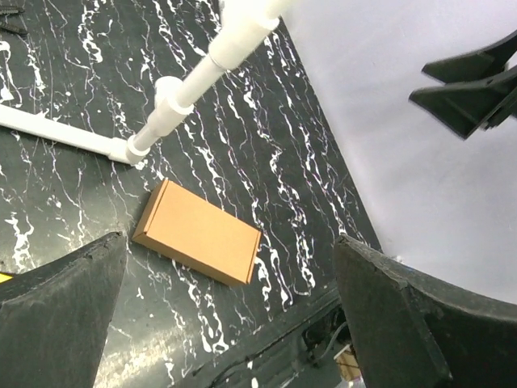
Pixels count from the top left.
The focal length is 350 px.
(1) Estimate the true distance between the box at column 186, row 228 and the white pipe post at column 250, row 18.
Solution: Looks like 29.9 centimeters.
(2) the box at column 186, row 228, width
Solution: The box at column 186, row 228: about 9.7 centimeters.
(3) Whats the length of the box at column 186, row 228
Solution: 18.8 centimeters.
